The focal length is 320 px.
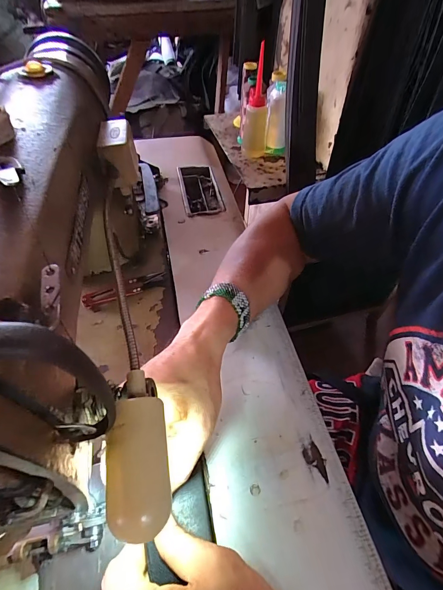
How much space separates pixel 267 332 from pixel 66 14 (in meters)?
1.50

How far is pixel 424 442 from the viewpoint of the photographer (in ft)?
0.84

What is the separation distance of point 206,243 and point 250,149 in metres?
0.35

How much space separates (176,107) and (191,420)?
6.018ft

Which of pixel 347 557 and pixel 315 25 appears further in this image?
pixel 315 25

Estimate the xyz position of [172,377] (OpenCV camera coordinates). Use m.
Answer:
(-0.037, 0.061, 0.236)

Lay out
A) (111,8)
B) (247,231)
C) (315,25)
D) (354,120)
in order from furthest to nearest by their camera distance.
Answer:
1. (111,8)
2. (354,120)
3. (315,25)
4. (247,231)

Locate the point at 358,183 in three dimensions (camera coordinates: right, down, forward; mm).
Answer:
(132, -108, 307)

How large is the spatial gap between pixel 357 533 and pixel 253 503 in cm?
8.6

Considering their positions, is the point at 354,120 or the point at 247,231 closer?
the point at 247,231

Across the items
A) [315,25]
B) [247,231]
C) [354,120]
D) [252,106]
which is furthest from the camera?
[252,106]

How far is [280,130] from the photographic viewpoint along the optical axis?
66.8 cm

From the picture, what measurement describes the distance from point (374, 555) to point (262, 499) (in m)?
0.10

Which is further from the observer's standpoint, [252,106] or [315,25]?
[252,106]

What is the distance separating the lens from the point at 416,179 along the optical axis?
24.7 centimetres

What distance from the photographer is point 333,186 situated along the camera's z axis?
0.34 m

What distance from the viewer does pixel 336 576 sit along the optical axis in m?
0.23

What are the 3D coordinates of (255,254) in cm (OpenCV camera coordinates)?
(3.7, -4.4, 34.1)

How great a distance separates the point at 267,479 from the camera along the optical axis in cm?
26.7

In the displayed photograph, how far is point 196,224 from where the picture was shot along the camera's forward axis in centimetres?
47.6

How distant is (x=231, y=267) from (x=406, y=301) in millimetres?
170

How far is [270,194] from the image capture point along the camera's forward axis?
24.85 inches

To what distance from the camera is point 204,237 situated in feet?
1.50
